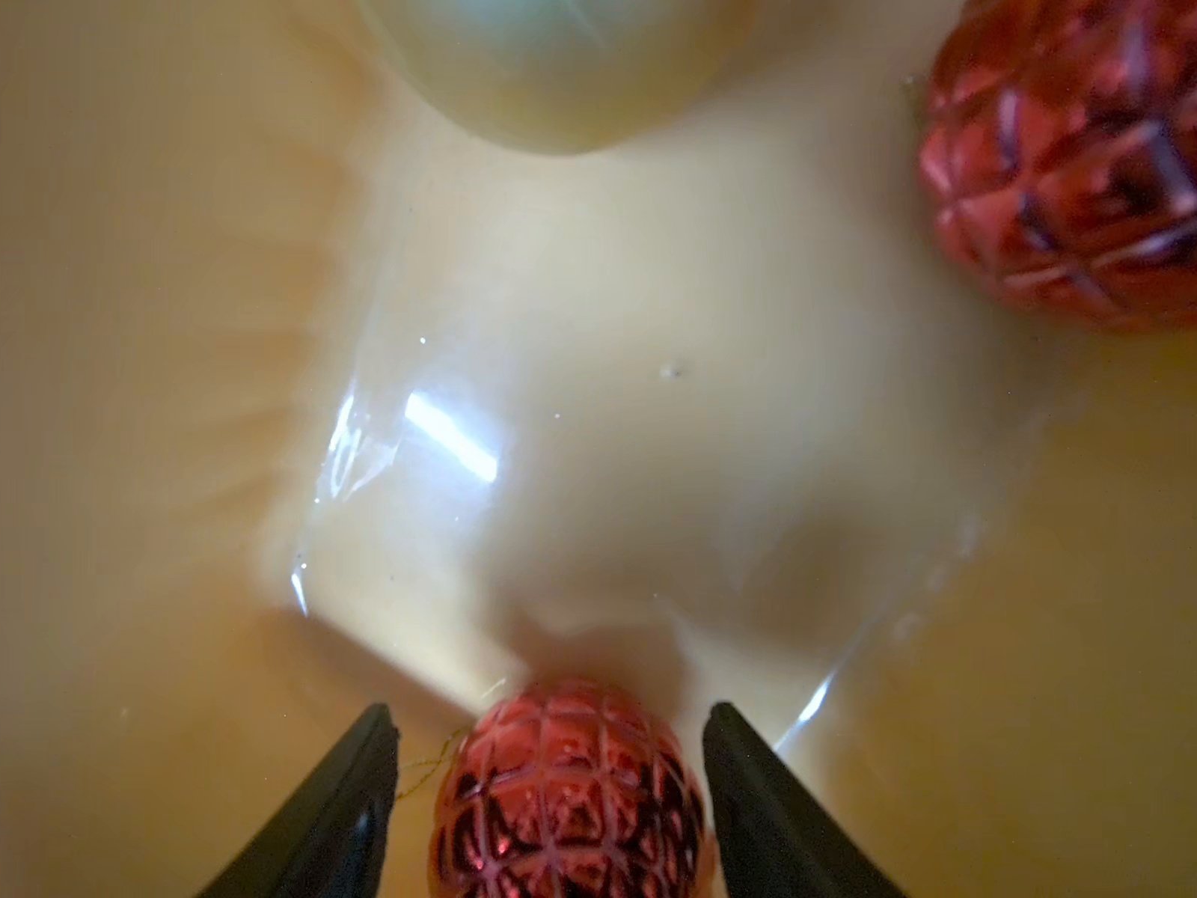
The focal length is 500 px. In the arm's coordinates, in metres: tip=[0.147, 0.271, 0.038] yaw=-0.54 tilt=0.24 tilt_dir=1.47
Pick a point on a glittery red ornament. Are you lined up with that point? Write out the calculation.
Glittery red ornament: pixel (568, 806)
Spot straight below the gripper: (551, 734)
Offset right in the picture ≈ 0.004 m
Offset up in the picture ≈ -0.005 m
Picture right, in the arm's axes = (cos(yaw), sin(yaw)) = (cos(-0.54), sin(-0.54)) = (0.858, -0.514)
Picture up, in the arm's axes = (-sin(yaw), cos(yaw)) = (0.514, 0.858)
Move = offset right × picture right + offset up × picture up = 0.004 × (0.858, -0.514) + (-0.005) × (0.514, 0.858) = (0.001, -0.006) m
Target = tip + move = (0.147, 0.271) + (0.001, -0.006) = (0.148, 0.265) m
Length of the move = √(0.001² + (-0.006)²) = 0.006 m
Lined up (within 0.02 m)? 0.006 < 0.02, so yes
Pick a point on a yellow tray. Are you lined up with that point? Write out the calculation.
Yellow tray: pixel (903, 515)
Spot straight below the gripper: (551, 734)
Offset right in the picture ≈ 0.070 m
Offset up in the picture ≈ 0.035 m
Picture right, in the arm's axes = (cos(yaw), sin(yaw)) = (cos(-0.54), sin(-0.54)) = (0.858, -0.514)
Picture up, in the arm's axes = (-sin(yaw), cos(yaw)) = (0.514, 0.858)
Move = offset right × picture right + offset up × picture up = 0.070 × (0.858, -0.514) + 0.035 × (0.514, 0.858) = (0.078, -0.006) m
Target = tip + move = (0.147, 0.271) + (0.078, -0.006) = (0.225, 0.265) m
Length of the move = √(0.078² + (-0.006)²) = 0.078 m
Lined up (within 0.02 m)? 0.078 ≥ 0.02, so no
